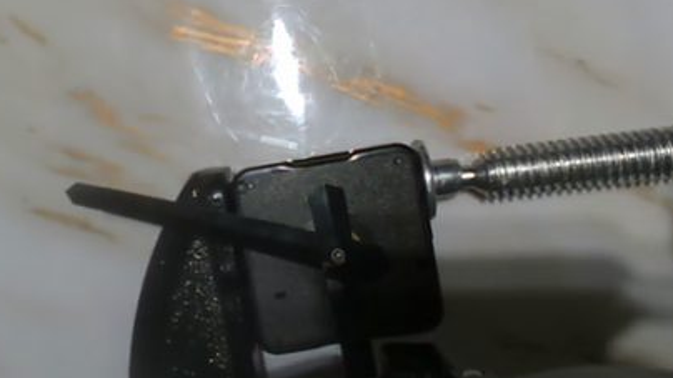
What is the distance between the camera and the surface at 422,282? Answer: 0.219 m
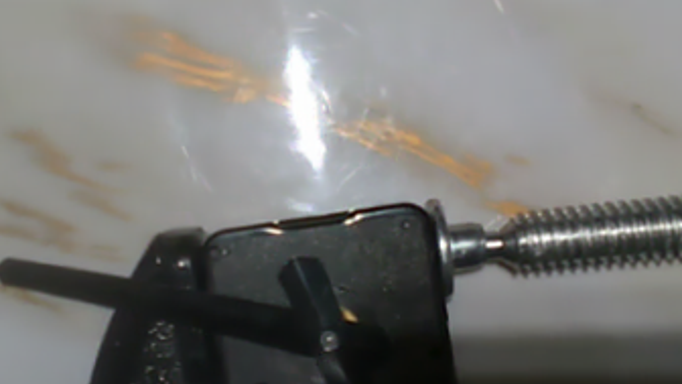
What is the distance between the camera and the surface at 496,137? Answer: 0.240 m
